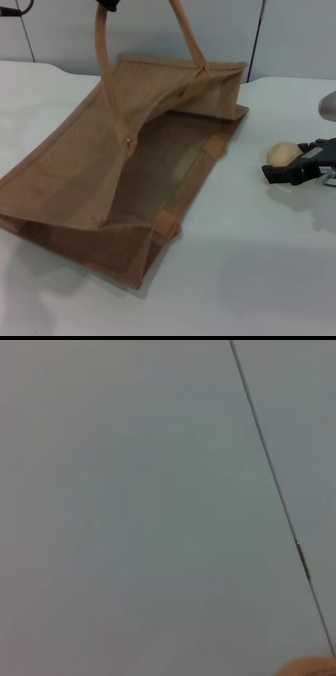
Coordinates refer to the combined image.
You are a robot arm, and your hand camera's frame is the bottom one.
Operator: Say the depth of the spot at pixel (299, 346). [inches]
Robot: 14.8
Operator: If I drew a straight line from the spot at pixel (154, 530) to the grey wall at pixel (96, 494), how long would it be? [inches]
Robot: 2.1
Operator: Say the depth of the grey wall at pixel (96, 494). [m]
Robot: 0.297
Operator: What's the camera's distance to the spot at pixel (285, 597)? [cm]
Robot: 42.0
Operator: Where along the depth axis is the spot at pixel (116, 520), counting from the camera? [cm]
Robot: 30.8
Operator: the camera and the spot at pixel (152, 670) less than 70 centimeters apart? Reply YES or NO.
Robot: YES
